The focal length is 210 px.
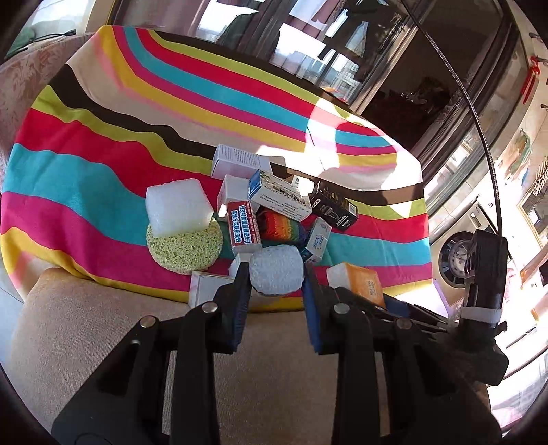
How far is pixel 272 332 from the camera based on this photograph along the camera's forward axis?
0.176m

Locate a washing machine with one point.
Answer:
(459, 253)

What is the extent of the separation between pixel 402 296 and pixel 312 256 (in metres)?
0.231

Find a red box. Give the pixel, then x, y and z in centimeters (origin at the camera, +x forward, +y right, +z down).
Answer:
[244, 227], at (19.6, -3.1, 1.4)

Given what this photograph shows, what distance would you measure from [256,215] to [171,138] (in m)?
0.189

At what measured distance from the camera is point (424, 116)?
177.0 cm

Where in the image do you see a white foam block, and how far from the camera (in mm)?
[176,206], 171 mm

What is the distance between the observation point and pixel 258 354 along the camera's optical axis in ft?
0.496

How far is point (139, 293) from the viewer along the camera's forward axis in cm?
14.3

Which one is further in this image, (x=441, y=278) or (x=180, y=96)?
(x=441, y=278)

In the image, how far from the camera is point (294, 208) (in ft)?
0.773

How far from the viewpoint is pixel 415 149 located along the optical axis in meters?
1.122

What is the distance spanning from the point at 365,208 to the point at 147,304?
17.61 inches

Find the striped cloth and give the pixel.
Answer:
[86,191]

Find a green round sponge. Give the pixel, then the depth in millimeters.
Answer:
[185,248], 178 millimeters

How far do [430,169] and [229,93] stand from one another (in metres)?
1.173

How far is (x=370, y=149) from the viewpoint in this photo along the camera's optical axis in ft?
1.879

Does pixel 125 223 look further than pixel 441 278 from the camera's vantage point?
No

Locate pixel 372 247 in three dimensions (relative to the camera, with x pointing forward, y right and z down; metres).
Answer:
(0.355, 0.174, 0.063)

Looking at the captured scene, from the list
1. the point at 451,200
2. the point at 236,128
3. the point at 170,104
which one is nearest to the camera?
the point at 170,104

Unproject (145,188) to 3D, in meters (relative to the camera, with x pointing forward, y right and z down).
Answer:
(0.210, -0.154, -0.028)

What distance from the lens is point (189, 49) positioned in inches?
15.50
